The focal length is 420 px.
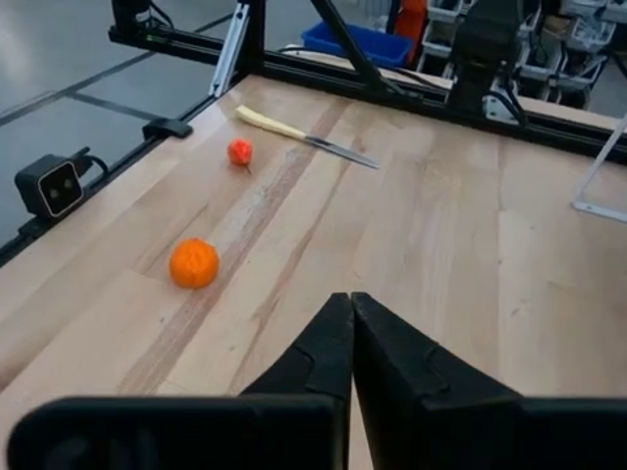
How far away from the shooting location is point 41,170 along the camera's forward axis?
1.229 ft

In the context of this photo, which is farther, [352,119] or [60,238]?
[352,119]

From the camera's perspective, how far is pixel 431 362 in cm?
6.8

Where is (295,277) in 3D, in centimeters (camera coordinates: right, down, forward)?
(-1.6, 3.9, 38.3)

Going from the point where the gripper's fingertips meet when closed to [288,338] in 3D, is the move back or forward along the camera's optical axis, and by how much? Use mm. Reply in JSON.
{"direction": "forward", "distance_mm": 224}

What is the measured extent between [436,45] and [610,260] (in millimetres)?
1996

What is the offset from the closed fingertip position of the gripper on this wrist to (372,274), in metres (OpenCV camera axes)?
(0.047, 0.018, 0.288)

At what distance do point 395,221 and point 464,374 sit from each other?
15.90 inches

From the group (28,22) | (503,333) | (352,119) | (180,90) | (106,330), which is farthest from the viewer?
(28,22)

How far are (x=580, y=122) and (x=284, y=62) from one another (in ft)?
1.67

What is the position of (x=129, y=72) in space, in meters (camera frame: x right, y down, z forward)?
(-1.148, -1.017, 2.599)

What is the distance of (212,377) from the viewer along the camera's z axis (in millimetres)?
301

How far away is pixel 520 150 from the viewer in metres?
0.62

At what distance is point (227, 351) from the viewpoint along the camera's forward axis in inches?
12.51

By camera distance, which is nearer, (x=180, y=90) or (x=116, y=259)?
(x=116, y=259)

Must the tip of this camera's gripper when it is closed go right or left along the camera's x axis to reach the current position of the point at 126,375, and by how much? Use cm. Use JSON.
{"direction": "left", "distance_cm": 14.2}

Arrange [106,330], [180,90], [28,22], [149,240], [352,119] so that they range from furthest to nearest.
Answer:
[28,22] → [180,90] → [352,119] → [149,240] → [106,330]

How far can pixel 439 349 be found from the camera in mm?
73

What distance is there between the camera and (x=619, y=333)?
1.233 ft

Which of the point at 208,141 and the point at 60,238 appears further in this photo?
the point at 208,141

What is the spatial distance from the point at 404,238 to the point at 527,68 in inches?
78.53

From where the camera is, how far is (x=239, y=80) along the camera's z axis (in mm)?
700

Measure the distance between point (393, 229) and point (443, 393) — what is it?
400mm

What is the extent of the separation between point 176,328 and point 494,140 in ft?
1.75

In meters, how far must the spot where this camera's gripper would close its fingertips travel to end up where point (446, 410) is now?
0.06

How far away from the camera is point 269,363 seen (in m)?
0.31

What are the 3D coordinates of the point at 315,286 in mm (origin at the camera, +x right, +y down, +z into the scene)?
(2, 46, 378)
